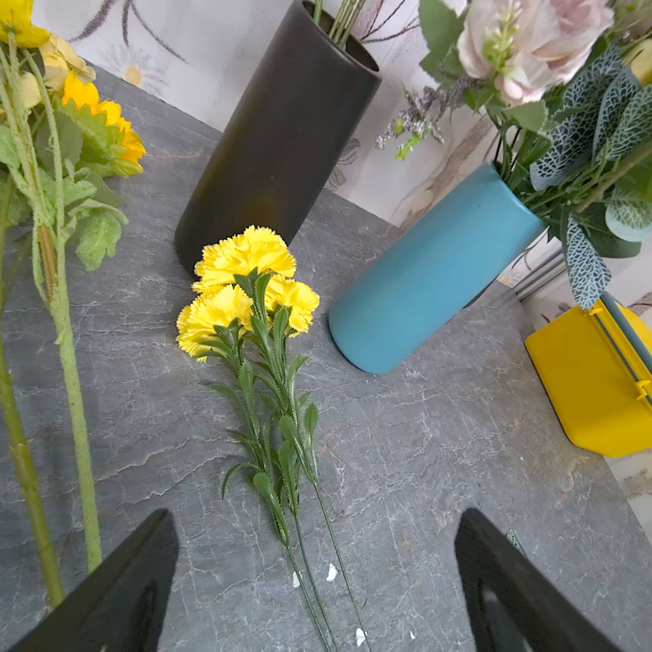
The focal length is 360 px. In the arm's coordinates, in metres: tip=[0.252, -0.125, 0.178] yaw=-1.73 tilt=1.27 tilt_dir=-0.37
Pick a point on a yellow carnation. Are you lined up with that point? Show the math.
Yellow carnation: pixel (255, 250)
Going straight down, the gripper lands at: (143, 605)
Error right in the picture: about -0.002 m
Error up in the picture: about 0.184 m
Picture right, in the arm's axes = (cos(yaw), sin(yaw)) = (cos(-1.73), sin(-1.73)) = (-0.159, -0.987)
Picture up, in the arm's axes = (-sin(yaw), cos(yaw)) = (0.987, -0.159)
Move = error right * picture right + error up * picture up = -0.002 * (-0.159, -0.987) + 0.184 * (0.987, -0.159) = (0.182, -0.027) m
Goal = tip + move = (0.252, -0.125) + (0.182, -0.027) = (0.434, -0.152) m
Length of the move = sqrt(0.182^2 + (-0.027)^2) = 0.184 m
Lined up (within 0.02 m)? 0.184 >= 0.02, so no
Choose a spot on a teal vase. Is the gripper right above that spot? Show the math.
Teal vase: pixel (461, 245)
Going straight down, the gripper lands at: (143, 605)
Error right in the picture: about 0.140 m
Error up in the picture: about 0.212 m
Picture right, in the arm's axes = (cos(yaw), sin(yaw)) = (cos(-1.73), sin(-1.73)) = (-0.159, -0.987)
Picture up, in the arm's axes = (-sin(yaw), cos(yaw)) = (0.987, -0.159)
Move = error right * picture right + error up * picture up = 0.140 * (-0.159, -0.987) + 0.212 * (0.987, -0.159) = (0.187, -0.172) m
Goal = tip + move = (0.252, -0.125) + (0.187, -0.172) = (0.439, -0.297) m
Length of the move = sqrt(0.187^2 + (-0.172)^2) = 0.254 m
Lined up (within 0.02 m)? 0.254 >= 0.02, so no
